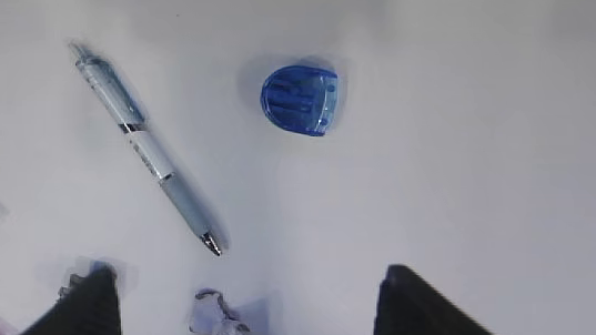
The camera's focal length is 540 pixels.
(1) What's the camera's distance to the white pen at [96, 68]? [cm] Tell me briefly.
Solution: The depth of the white pen at [96, 68] is 31.3 cm.
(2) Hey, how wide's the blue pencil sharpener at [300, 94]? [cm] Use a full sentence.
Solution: The span of the blue pencil sharpener at [300, 94] from edge to edge is 4.1 cm.
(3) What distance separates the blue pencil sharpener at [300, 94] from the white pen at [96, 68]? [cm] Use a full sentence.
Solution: Going straight from the blue pencil sharpener at [300, 94] to the white pen at [96, 68] covers 11.8 cm.
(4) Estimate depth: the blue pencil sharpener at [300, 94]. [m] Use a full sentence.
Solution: The camera is separated from the blue pencil sharpener at [300, 94] by 0.295 m.
